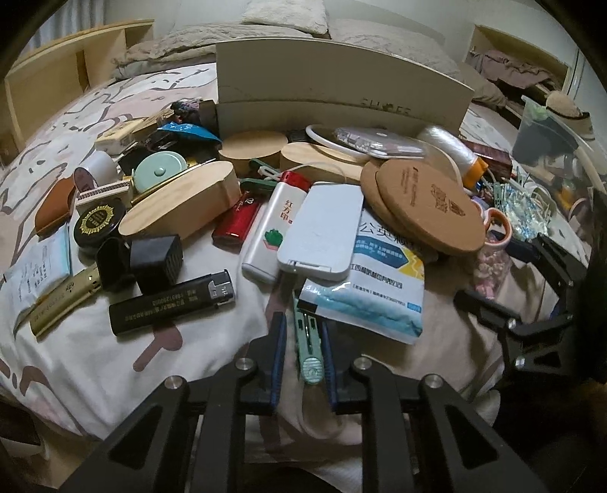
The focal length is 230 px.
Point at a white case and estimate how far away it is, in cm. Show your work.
Position in the image: (319, 228)
Edge pixels: (292, 223), (356, 237)
Size in pixels = √((356 - 292)² + (237 - 223)²) = 66 px
True size ≈ 3.8 cm
Depth = focal length × true size / size in pixels = 230 × 3.8 / 66 = 13.2 cm
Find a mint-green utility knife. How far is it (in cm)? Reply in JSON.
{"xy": [309, 351], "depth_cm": 10.4}
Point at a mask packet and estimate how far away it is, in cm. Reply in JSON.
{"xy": [372, 300], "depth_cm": 11.4}
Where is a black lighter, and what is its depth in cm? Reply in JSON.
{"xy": [171, 300], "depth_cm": 11.2}
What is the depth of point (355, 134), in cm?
18.2
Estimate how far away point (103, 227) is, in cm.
11.7
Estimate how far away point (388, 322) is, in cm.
11.0
